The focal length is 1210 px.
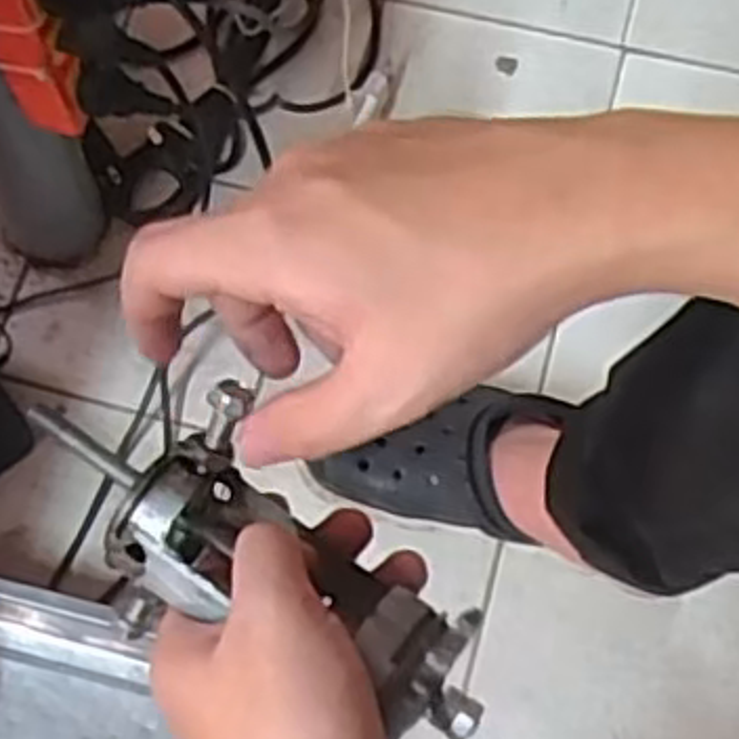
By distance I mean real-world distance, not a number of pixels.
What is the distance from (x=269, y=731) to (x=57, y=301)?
0.676 m

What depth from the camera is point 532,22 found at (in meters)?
1.019

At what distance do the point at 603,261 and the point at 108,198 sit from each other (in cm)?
72.5

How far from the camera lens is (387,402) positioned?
30.9 centimetres

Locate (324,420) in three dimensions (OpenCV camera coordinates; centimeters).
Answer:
(-1.2, 1.4, 31.9)

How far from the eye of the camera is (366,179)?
0.309 meters

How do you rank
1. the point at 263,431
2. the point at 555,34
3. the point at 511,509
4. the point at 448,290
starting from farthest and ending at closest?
1. the point at 555,34
2. the point at 511,509
3. the point at 263,431
4. the point at 448,290

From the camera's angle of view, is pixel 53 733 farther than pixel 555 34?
No

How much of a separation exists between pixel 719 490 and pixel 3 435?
0.520m

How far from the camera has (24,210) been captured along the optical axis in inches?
35.10

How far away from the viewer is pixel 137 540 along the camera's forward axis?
358 millimetres

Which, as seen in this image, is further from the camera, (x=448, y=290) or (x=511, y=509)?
(x=511, y=509)

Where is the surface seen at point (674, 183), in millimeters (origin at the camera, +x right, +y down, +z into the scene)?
(72, -44, 292)

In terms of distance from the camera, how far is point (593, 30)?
1.016 metres

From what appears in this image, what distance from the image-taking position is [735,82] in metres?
1.012

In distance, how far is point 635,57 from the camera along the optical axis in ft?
3.312

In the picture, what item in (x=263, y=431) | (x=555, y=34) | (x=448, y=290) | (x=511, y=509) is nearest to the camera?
(x=448, y=290)

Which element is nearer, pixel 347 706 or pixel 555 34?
pixel 347 706

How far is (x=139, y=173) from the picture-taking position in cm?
95.6

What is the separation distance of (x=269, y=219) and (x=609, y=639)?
591 millimetres

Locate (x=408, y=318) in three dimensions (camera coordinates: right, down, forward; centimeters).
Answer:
(0.9, -1.2, 29.8)

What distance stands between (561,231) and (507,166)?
0.072 ft

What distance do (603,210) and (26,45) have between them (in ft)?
1.605
